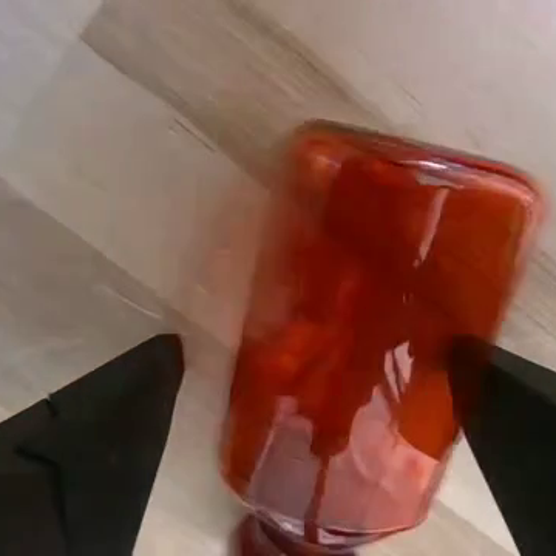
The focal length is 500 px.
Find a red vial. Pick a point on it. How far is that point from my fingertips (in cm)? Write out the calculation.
Where the fingertips would meet: at (329, 365), depth ≈ 10.9 cm
Red vial: at (380, 334), depth ≈ 9.1 cm
Ahead = object depth - fingertip depth = 9.1 - 10.9 = -1.8 cm
Right of the fingertips ≈ 0.8 cm
Down from the fingertips ≈ -0.9 cm
Straight-line distance = sqrt(ahead^2 + right^2 + down^2) = sqrt((-1.8)^2 + 0.8^2 + (-0.9)^2) = 2.2 cm
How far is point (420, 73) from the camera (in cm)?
8.6
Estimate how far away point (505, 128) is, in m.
0.092
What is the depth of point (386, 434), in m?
0.098
